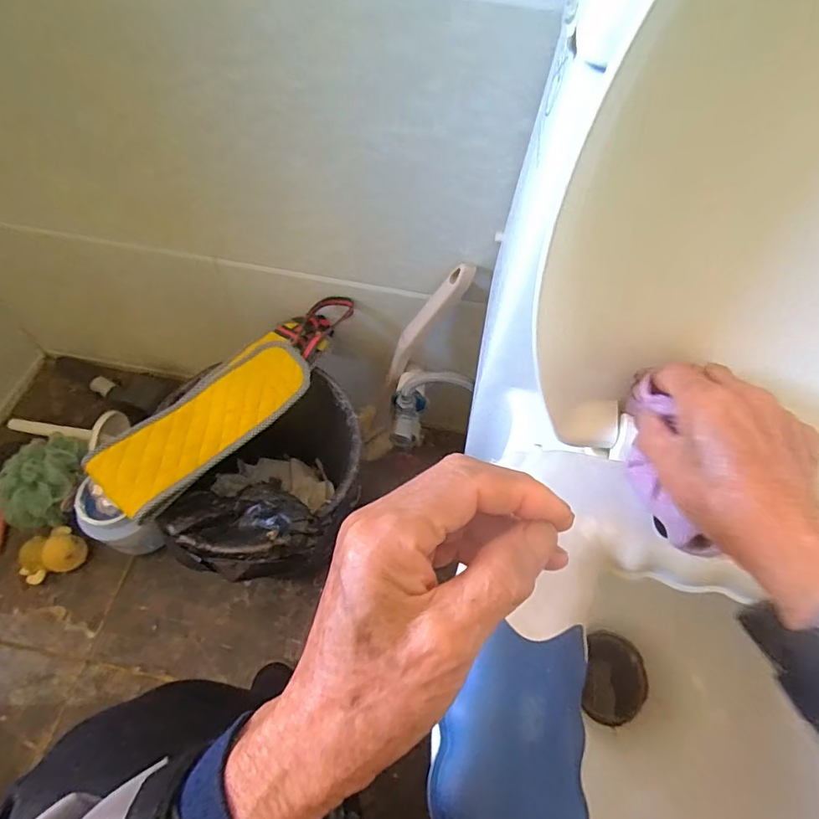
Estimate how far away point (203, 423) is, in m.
0.565
